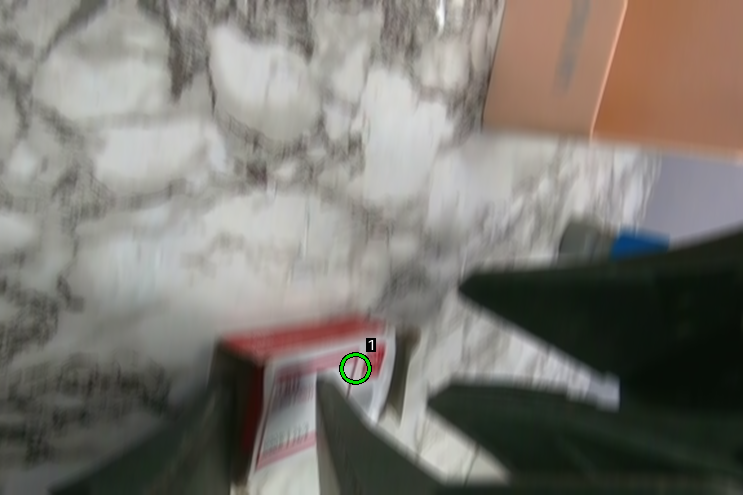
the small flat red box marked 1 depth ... 17 cm.
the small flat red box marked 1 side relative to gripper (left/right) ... Right.
